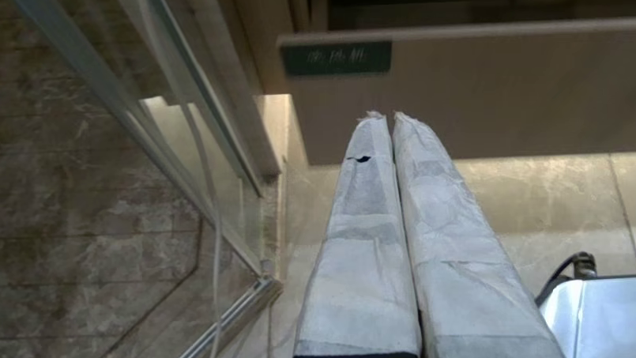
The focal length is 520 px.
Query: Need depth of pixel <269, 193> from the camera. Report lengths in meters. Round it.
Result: Pixel <269, 193> sits about 0.82 meters away.
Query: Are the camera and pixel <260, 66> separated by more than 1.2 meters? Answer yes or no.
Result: no
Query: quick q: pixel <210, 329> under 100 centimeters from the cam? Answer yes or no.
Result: yes
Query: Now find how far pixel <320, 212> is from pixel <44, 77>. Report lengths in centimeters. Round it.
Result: Roughly 57 centimeters in a straight line.
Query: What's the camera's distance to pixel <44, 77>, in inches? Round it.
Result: It's 37 inches away.
